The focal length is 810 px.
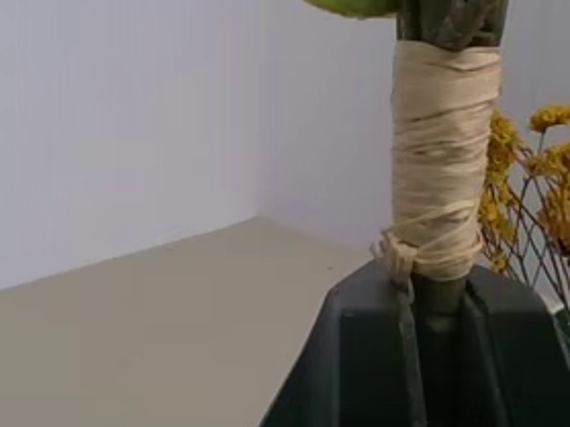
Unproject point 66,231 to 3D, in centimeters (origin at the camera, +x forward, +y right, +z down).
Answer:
(77.0, -20.4, 1.7)

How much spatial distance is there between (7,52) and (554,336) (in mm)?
672

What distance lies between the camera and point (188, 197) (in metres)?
0.896

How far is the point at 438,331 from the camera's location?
0.280 feet

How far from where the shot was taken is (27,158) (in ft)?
2.361

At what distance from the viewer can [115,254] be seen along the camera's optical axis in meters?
0.827

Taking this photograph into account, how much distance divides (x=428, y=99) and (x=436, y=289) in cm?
2.0

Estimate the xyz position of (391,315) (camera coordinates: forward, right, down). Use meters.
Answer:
(0.079, 0.011, 0.010)

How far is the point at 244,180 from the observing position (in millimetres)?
969

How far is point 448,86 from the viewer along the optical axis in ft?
0.275

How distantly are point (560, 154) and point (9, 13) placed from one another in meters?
0.541

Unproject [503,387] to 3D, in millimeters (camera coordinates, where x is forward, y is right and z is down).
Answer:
(69, 19, 15)

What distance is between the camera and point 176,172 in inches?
34.41

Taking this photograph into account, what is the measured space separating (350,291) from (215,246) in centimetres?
81.8

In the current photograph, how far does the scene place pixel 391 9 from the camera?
3.40 inches

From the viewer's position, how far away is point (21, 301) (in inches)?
28.16
